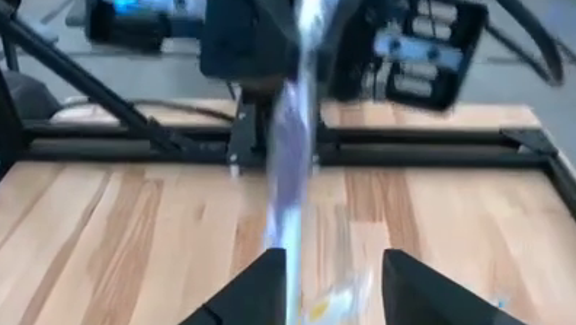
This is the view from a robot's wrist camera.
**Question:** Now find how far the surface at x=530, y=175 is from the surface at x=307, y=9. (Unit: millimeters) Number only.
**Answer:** 565

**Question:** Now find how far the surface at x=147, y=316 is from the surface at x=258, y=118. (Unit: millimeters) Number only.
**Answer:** 316

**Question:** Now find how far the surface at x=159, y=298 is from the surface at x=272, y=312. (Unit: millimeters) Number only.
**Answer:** 411

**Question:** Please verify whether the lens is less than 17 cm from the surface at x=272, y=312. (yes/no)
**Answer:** Yes.

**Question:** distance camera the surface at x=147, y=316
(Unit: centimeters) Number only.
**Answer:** 43.9

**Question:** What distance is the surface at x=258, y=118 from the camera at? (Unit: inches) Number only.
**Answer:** 26.0

